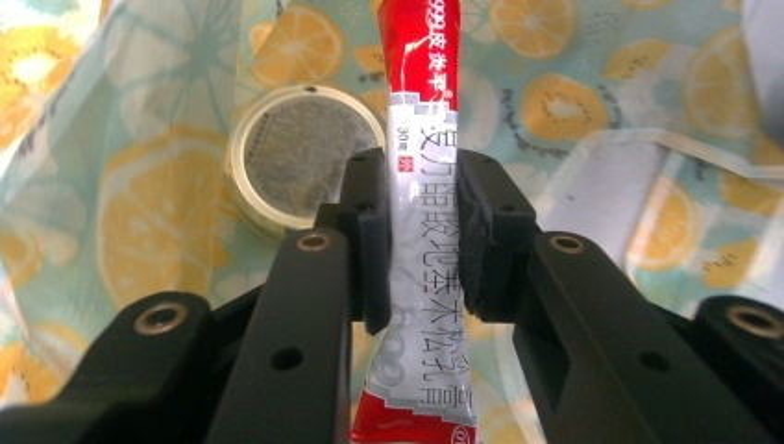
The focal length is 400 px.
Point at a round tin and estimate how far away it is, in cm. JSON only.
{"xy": [300, 156], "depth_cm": 15.9}
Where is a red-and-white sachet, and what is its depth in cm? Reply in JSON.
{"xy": [420, 278], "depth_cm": 8.8}
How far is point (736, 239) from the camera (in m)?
0.191
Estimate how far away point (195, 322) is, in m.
0.062
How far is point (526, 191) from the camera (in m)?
0.191
